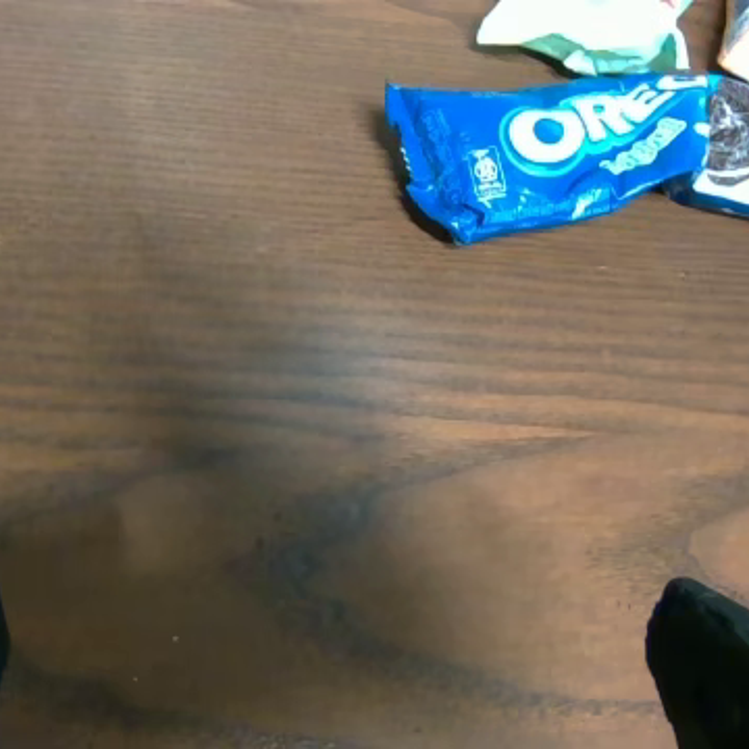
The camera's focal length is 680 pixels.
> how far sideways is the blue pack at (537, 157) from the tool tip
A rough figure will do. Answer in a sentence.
The off-center distance of the blue pack at (537, 157) from the gripper centerline is 7 centimetres right.
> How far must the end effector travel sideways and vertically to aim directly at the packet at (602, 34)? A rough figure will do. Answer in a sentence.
Pointing the fingers straight at the packet at (602, 34) calls for a shift of 11 centimetres right and 8 centimetres up.
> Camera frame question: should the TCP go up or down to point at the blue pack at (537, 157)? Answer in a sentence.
In the wrist camera image, pointing straight at the blue pack at (537, 157) requires the gripper to move up.
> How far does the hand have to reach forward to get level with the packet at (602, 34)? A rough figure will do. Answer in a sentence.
For the fingertips to be even with the packet at (602, 34), the arm must advance 21 centimetres.
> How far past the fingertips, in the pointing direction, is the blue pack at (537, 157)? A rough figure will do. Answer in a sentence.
Projected onto the approach axis, the distance from the fingertips to the blue pack at (537, 157) comes to 16 centimetres.
